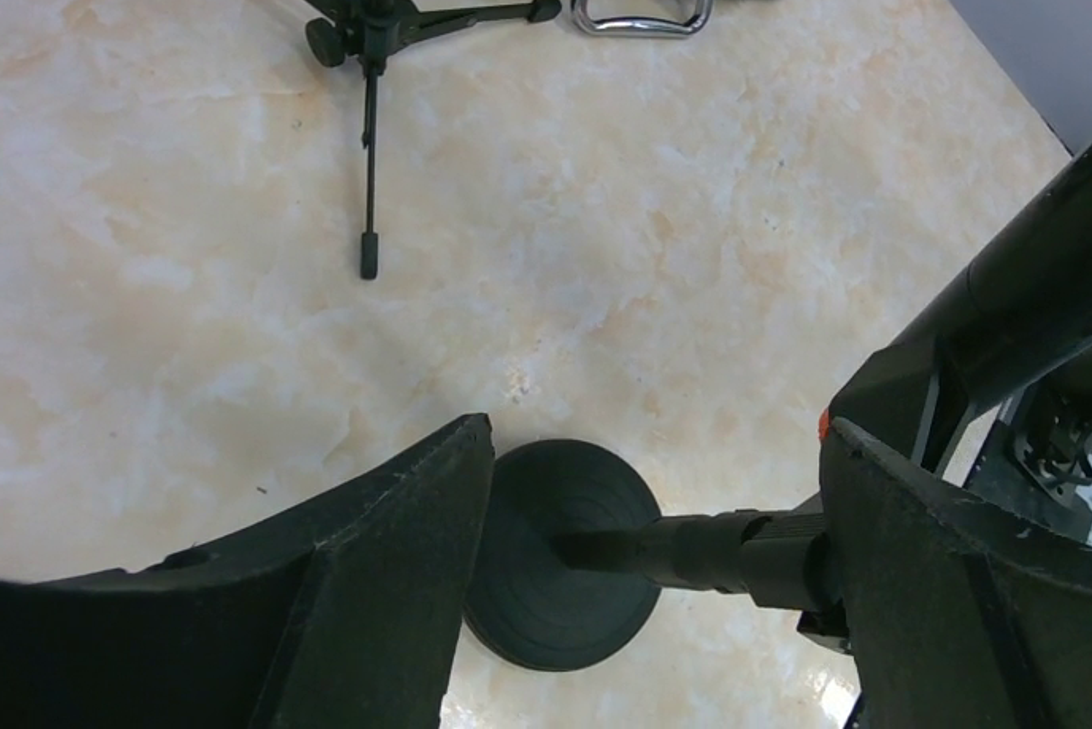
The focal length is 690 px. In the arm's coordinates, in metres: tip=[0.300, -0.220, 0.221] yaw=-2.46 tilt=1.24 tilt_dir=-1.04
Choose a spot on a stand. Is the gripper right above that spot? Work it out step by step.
Stand: at (373, 23)
Spot straight below the gripper: (471, 519)
Gap right in the image ~ -0.077 m
Gap up in the image ~ 0.219 m
Image right, in the arm's axes = (cos(yaw), sin(yaw)) = (cos(-2.46), sin(-2.46)) = (-0.777, -0.630)
Image up, in the arm's axes = (-sin(yaw), cos(yaw)) = (0.630, -0.777)
Move = gap right * image right + gap up * image up = -0.077 * (-0.777, -0.630) + 0.219 * (0.630, -0.777) = (0.198, -0.122) m
Goal = tip + move = (0.300, -0.220) + (0.198, -0.122) = (0.498, -0.342) m
Distance to move = sqrt(0.198**2 + (-0.122)**2) = 0.233 m
Lined up (within 0.02 m)? 0.233 >= 0.02, so no
